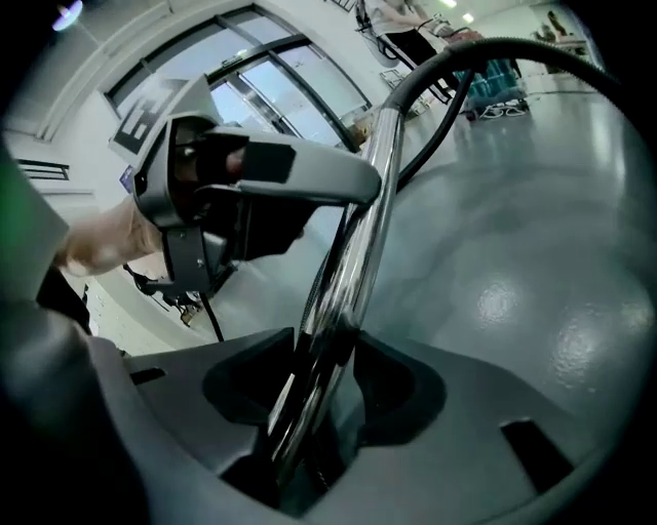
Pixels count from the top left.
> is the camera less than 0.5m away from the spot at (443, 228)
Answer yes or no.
Yes
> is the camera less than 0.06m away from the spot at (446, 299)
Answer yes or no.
No
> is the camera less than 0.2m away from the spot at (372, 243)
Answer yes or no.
Yes
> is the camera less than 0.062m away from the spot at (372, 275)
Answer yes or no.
No
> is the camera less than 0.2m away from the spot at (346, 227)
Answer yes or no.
Yes
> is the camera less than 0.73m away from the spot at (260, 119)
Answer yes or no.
No
